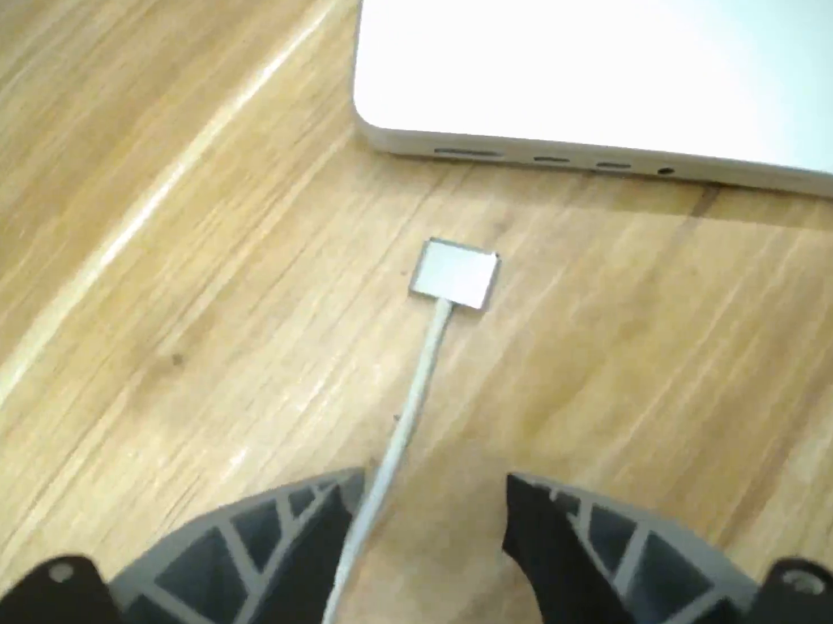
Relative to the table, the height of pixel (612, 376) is 0 cm.
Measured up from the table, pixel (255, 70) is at 0 cm.
